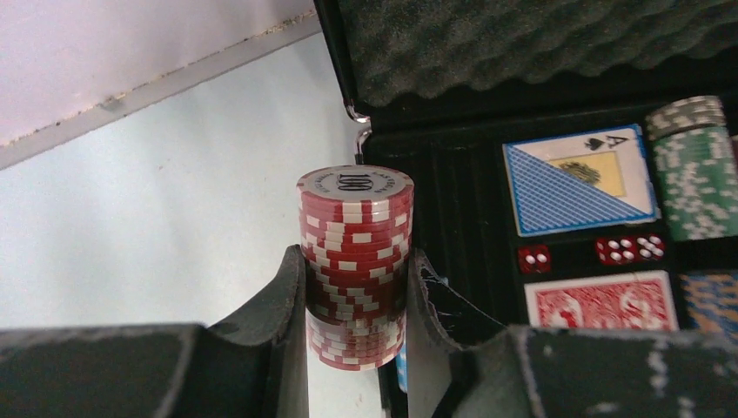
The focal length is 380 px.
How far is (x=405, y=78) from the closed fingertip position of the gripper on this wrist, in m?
0.136

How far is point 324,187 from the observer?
0.399 feet

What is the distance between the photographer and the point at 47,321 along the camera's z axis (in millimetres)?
307

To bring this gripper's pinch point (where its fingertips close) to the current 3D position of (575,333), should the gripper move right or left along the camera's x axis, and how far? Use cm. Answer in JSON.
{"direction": "right", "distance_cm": 2.1}

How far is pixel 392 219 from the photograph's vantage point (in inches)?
4.52

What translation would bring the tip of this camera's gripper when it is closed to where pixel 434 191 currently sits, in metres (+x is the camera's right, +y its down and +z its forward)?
(0.046, -0.031, 0.112)

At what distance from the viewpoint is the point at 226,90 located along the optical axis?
0.314 metres

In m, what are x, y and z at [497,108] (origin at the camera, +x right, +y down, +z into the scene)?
(0.084, -0.068, 0.249)

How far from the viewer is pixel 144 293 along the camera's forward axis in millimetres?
302

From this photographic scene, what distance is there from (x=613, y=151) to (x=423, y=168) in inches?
5.02

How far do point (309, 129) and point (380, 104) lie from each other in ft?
0.252

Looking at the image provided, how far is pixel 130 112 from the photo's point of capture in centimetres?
31.9

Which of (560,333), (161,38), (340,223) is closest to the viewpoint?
(560,333)

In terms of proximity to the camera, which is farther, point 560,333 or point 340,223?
point 340,223

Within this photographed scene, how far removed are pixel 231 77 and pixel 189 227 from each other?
0.427 ft

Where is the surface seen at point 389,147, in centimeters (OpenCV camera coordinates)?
(1.2, -4.3, 26.1)

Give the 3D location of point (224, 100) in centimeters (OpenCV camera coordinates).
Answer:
(-12.3, -9.2, 31.3)

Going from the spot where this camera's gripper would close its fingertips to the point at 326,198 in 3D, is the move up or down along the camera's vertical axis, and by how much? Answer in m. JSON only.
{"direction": "up", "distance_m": 0.021}

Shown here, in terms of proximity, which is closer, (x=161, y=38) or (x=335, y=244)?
(x=335, y=244)

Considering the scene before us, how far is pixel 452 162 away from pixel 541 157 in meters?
0.060

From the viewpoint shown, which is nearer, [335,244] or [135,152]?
[335,244]

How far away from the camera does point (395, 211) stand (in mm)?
115

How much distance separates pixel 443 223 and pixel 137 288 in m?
0.250

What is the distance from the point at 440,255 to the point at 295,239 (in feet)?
0.376

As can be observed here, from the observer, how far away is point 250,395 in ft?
0.163

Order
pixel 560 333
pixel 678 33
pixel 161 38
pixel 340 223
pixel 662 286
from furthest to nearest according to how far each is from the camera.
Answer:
1. pixel 161 38
2. pixel 662 286
3. pixel 678 33
4. pixel 340 223
5. pixel 560 333

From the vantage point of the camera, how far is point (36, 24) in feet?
0.733
